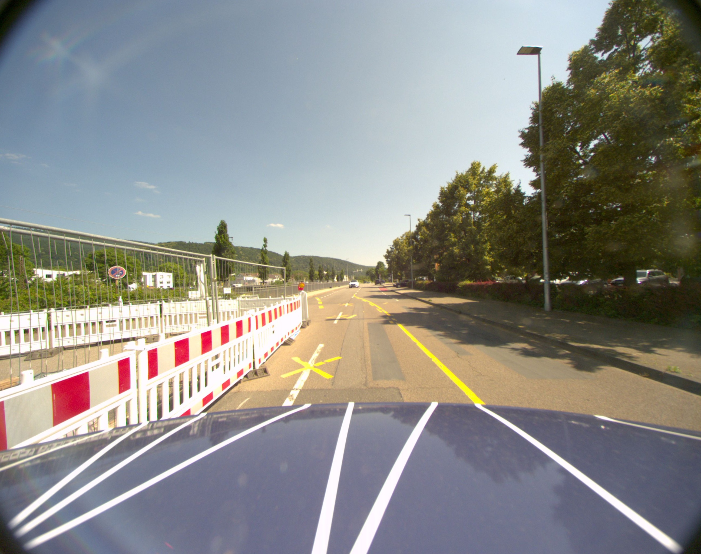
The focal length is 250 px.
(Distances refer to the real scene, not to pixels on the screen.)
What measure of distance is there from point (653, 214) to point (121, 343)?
14661 millimetres

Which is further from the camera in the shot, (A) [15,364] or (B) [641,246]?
(B) [641,246]

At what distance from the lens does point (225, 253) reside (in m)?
17.4

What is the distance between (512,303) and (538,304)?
175cm

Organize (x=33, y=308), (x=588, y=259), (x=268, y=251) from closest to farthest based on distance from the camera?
1. (x=588, y=259)
2. (x=33, y=308)
3. (x=268, y=251)

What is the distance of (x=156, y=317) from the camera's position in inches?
290

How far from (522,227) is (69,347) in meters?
15.9

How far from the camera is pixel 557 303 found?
9.29 meters

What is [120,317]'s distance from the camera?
690cm

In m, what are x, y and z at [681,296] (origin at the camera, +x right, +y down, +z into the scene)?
(7.71, 0.39, 5.76)

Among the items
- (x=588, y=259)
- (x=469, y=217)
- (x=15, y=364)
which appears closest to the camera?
(x=15, y=364)

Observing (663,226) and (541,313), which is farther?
(541,313)

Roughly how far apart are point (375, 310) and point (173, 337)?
8748 millimetres

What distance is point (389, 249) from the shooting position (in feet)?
164

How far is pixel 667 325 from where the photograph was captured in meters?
6.07

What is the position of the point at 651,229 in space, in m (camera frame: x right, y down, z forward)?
(7.50, -1.25, 6.16)

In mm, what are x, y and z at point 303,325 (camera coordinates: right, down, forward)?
(-1734, 1663, 8893)

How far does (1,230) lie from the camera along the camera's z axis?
195ft

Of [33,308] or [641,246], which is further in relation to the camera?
[33,308]

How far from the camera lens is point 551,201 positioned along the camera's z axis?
9.03m

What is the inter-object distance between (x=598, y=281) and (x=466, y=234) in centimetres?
1112

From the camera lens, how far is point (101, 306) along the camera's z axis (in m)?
10.8

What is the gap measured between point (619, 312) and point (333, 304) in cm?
1377
